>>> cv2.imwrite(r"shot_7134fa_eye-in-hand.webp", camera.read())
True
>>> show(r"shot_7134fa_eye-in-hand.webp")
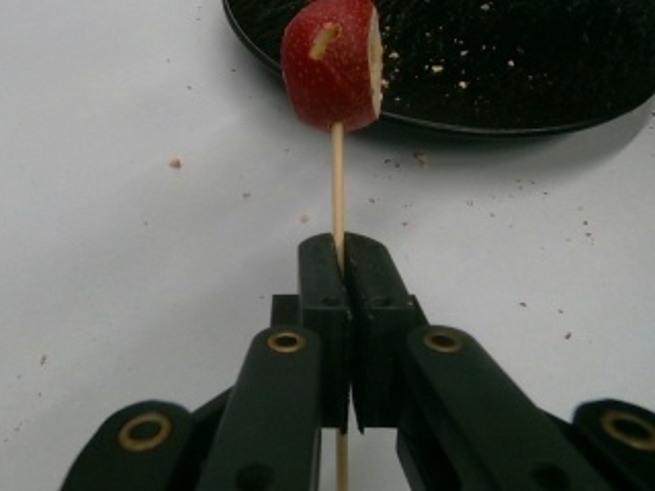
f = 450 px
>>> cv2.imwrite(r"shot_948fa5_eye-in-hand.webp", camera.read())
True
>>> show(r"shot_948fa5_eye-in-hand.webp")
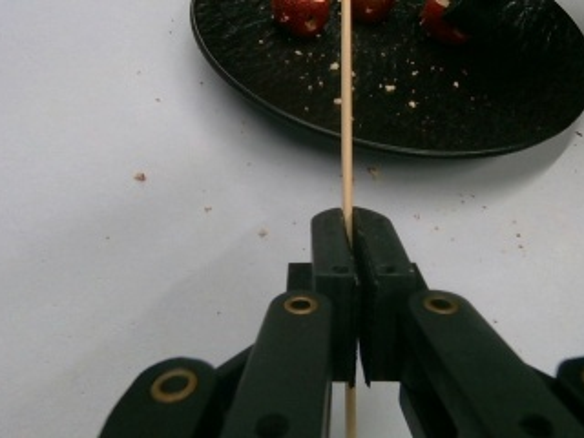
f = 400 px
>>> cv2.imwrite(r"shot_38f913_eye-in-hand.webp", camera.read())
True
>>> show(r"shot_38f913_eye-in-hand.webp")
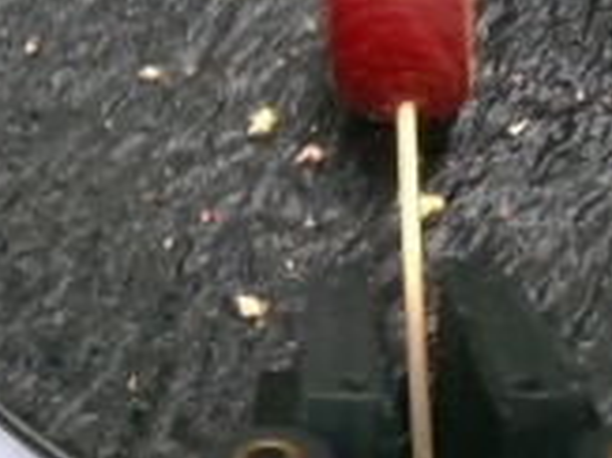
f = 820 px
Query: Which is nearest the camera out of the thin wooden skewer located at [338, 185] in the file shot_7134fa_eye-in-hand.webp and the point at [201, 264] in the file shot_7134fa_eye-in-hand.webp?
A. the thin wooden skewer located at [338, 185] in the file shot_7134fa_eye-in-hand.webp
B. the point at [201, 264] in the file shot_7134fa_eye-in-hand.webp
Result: A. the thin wooden skewer located at [338, 185] in the file shot_7134fa_eye-in-hand.webp
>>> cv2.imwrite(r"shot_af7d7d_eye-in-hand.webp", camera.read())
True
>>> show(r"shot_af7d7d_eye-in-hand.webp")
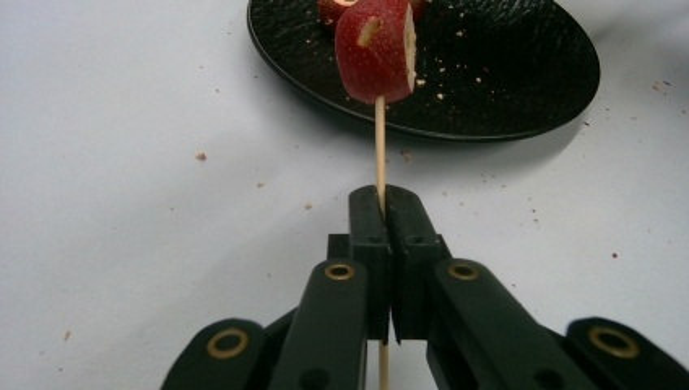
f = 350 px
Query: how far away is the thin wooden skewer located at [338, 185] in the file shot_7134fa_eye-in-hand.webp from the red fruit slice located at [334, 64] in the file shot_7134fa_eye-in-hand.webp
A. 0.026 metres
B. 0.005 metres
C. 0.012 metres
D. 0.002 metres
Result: A. 0.026 metres
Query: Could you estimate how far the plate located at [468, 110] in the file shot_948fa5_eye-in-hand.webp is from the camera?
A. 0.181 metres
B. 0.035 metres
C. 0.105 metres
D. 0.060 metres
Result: A. 0.181 metres
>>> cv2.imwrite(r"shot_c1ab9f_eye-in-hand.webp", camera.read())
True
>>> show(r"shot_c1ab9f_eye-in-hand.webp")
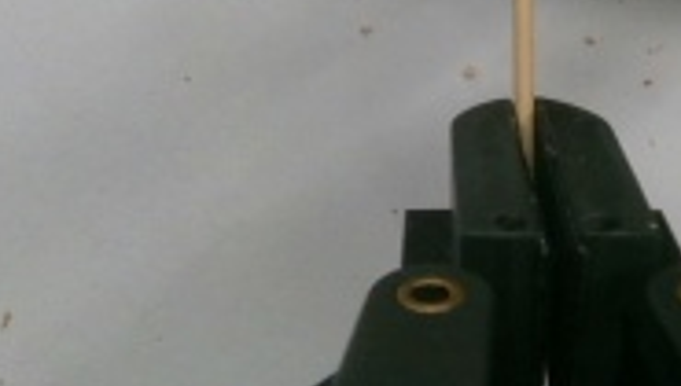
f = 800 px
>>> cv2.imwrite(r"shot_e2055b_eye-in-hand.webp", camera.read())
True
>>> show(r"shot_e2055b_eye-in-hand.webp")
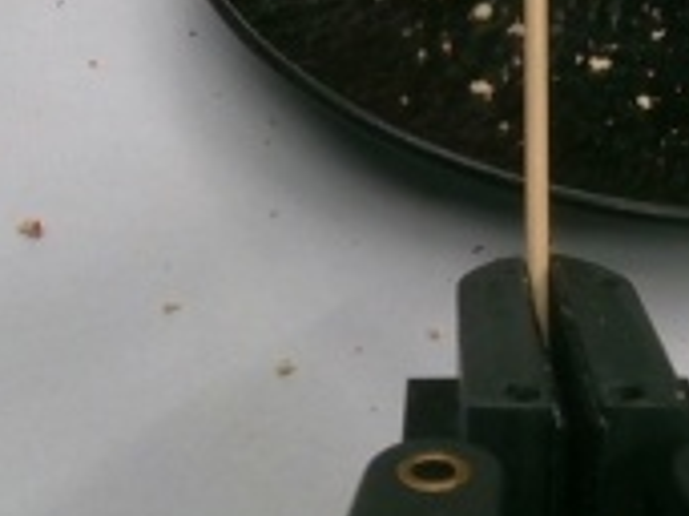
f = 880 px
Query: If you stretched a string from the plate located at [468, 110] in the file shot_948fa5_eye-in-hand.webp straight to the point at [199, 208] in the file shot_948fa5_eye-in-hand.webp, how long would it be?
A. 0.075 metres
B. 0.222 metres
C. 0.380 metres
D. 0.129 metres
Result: D. 0.129 metres
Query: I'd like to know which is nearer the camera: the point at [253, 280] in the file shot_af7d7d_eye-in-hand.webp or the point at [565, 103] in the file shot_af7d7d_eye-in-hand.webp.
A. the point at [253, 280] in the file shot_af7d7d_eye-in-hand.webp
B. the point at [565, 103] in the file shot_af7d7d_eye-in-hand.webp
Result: A. the point at [253, 280] in the file shot_af7d7d_eye-in-hand.webp
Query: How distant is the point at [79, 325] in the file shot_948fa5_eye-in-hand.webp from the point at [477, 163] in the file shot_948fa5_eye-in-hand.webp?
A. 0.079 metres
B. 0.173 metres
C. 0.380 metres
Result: B. 0.173 metres
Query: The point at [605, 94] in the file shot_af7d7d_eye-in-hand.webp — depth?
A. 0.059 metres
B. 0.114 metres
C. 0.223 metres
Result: C. 0.223 metres
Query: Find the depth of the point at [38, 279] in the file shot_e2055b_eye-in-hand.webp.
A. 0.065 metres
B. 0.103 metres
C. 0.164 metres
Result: C. 0.164 metres
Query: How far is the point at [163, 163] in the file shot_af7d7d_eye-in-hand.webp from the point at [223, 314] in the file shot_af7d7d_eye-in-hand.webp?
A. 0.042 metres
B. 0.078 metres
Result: B. 0.078 metres
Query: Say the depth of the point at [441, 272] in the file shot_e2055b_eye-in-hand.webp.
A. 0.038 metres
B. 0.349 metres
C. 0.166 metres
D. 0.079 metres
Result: C. 0.166 metres
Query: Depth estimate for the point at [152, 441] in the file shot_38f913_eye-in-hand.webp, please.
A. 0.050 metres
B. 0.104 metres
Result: B. 0.104 metres
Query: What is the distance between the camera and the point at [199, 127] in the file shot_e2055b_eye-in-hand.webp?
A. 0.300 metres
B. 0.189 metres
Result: B. 0.189 metres
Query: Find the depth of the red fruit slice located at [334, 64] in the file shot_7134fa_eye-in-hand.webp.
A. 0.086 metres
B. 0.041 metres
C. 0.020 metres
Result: A. 0.086 metres
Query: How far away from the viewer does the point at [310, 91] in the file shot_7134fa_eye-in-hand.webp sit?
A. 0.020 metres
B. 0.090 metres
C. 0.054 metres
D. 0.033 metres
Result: B. 0.090 metres
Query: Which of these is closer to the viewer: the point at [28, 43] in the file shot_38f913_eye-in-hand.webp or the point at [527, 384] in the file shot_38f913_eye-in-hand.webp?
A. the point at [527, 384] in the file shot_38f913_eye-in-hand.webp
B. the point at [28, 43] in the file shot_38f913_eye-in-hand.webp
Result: A. the point at [527, 384] in the file shot_38f913_eye-in-hand.webp
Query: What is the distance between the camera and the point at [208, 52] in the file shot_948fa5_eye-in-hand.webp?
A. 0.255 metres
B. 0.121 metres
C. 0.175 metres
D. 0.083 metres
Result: C. 0.175 metres
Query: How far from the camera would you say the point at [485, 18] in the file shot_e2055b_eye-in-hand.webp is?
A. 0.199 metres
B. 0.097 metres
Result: A. 0.199 metres
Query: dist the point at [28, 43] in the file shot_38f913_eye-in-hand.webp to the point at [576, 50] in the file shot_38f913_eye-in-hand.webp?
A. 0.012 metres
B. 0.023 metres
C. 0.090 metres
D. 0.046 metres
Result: C. 0.090 metres
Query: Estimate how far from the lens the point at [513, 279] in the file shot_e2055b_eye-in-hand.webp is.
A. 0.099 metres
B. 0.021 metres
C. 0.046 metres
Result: A. 0.099 metres
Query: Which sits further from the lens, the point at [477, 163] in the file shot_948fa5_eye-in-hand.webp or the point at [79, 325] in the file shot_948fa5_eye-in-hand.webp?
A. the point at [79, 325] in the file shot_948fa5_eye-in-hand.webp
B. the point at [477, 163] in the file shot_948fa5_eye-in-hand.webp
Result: B. the point at [477, 163] in the file shot_948fa5_eye-in-hand.webp
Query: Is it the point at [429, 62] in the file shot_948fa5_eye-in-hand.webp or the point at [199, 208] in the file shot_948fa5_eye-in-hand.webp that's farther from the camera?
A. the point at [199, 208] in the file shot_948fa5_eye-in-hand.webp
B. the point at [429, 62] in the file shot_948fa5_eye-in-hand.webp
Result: B. the point at [429, 62] in the file shot_948fa5_eye-in-hand.webp
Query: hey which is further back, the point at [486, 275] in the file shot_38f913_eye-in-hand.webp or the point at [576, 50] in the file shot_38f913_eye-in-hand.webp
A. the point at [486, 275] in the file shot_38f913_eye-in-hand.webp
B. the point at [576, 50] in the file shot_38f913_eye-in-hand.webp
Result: B. the point at [576, 50] in the file shot_38f913_eye-in-hand.webp
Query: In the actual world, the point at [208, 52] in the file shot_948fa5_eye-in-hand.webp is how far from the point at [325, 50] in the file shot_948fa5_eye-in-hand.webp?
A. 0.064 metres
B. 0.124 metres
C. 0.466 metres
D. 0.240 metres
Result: A. 0.064 metres
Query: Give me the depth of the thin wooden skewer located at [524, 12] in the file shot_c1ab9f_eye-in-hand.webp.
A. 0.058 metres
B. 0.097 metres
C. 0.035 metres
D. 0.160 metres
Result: B. 0.097 metres
